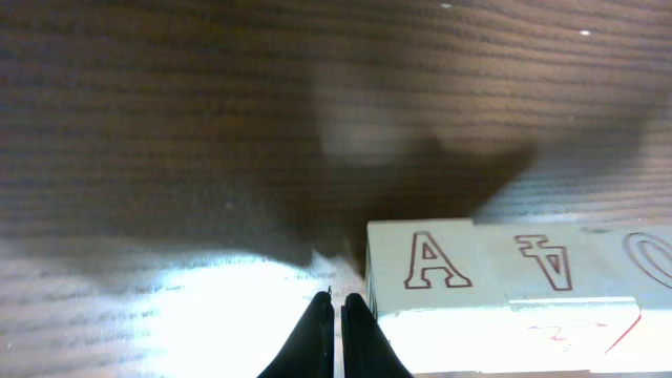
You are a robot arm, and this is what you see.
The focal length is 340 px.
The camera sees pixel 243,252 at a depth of 9.5 cm.
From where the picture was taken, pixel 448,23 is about 8.7 cm away.
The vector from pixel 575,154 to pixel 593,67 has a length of 3.1 cm.
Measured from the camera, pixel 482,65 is 9.5 cm away.
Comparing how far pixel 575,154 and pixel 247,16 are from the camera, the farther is pixel 575,154.
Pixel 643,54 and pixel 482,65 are 6.6 cm apart.
